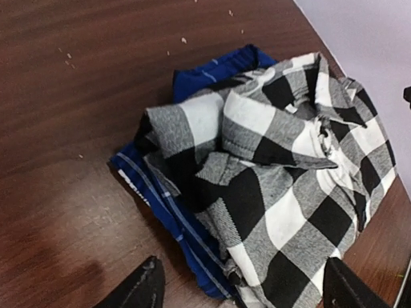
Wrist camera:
Input: How much more forward travel do the fingers need to be level with the check shirt at <287, 173>, in millimeters? No need to be exact. Return JSON.
Output: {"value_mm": 112}
Input: What is the depth value of the blue shirt at <161, 186>, in millimeters? No need to be exact. Return JSON.
Output: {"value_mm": 191}
Input: Determine whether the gripper is lined up with the blue shirt at <161, 186> to a tolerance of 30 millimeters. Return JSON.
Output: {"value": false}
